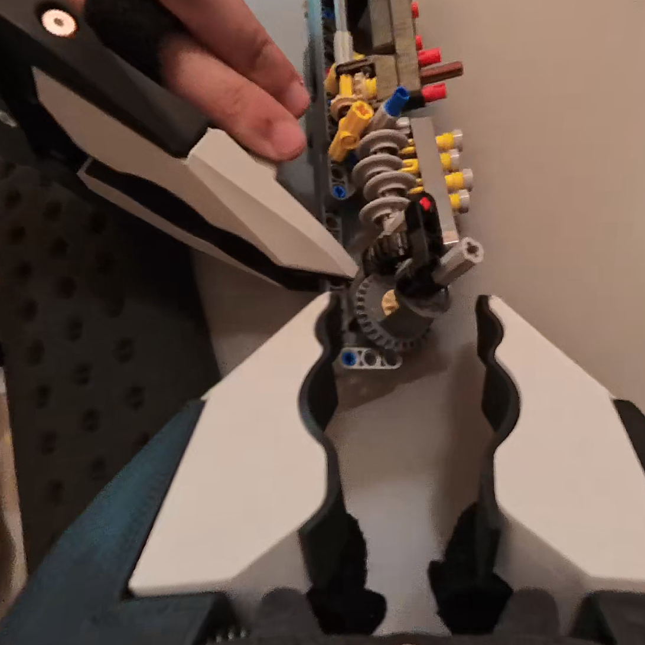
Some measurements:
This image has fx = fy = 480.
(1) What is the distance between the camera and the long lego model at pixel x=377, y=125 (inches)?
Solution: 6.4 in
(2) Of the spot at x=554, y=508 and the spot at x=203, y=6, which sits deeper in the scene?
Solution: the spot at x=203, y=6
(3) Is the gap between the camera and the spot at x=612, y=388 smaller than 10 in?
Solution: yep
(4) Distance of the long lego model at pixel x=377, y=125 relative to the spot at x=59, y=132 (inches)?
Solution: 4.2 in
(5) Who's farther from the camera here, the spot at x=310, y=20 or the spot at x=467, y=562?
Solution: the spot at x=310, y=20
